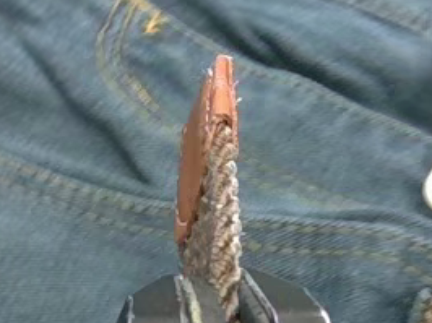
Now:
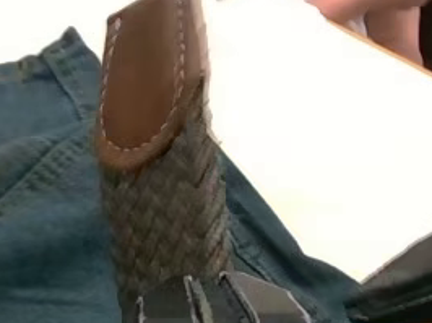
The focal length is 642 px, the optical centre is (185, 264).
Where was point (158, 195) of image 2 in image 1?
moved
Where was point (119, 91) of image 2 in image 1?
moved
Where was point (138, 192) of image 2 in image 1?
moved
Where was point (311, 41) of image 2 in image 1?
out of view
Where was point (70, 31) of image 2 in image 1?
out of view
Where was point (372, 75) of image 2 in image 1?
out of view
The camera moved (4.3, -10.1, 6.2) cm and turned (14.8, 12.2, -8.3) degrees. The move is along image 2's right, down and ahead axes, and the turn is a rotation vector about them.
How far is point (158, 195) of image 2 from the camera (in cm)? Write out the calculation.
In image 1: it moved, so can't triangulate
Estimated depth: about 10.9 cm
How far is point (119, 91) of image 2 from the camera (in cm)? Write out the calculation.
In image 1: it moved, so can't triangulate
Estimated depth: about 12.0 cm
